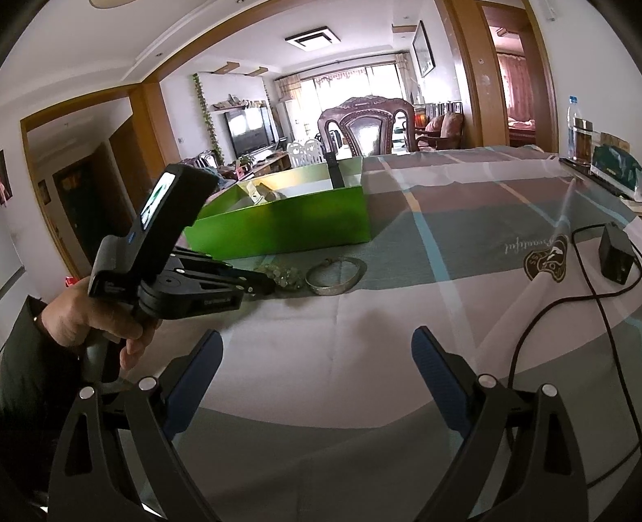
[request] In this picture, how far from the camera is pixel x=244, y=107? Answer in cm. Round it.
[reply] Pixel x=244, y=107 sits about 424 cm away.
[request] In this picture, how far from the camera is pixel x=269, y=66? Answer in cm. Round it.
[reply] Pixel x=269, y=66 sits about 418 cm away.
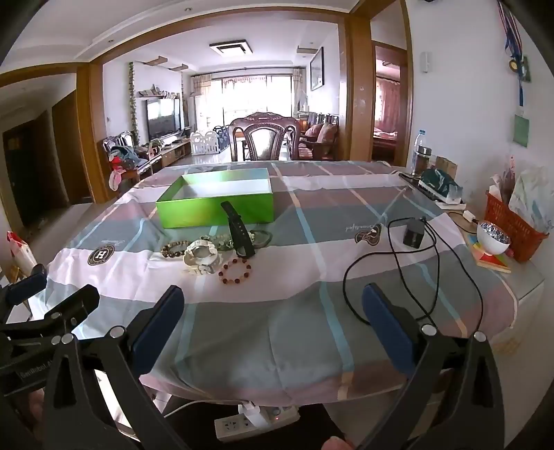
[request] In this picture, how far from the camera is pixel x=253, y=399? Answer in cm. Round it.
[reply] Pixel x=253, y=399 sits about 18 cm away.
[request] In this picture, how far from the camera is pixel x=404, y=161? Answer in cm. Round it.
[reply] Pixel x=404, y=161 sits about 121 cm away.
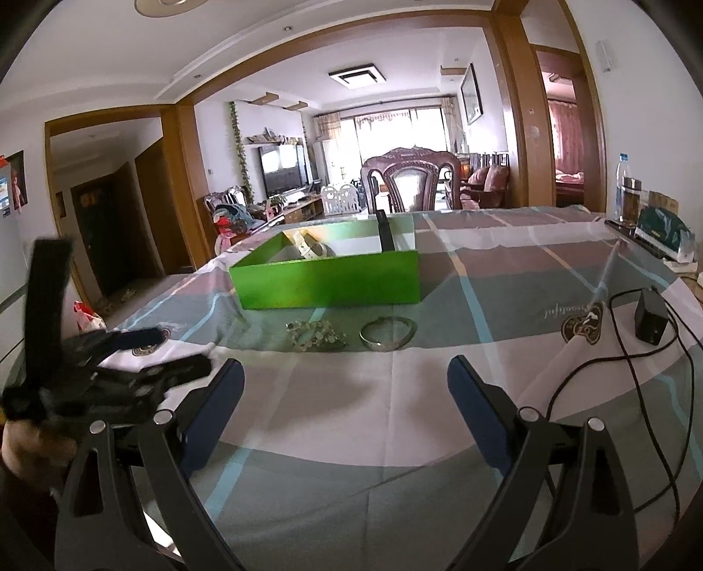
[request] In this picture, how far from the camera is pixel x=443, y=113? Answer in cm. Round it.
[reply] Pixel x=443, y=113 sits about 475 cm away.
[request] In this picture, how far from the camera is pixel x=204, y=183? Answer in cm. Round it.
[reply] Pixel x=204, y=183 sits about 300 cm away.
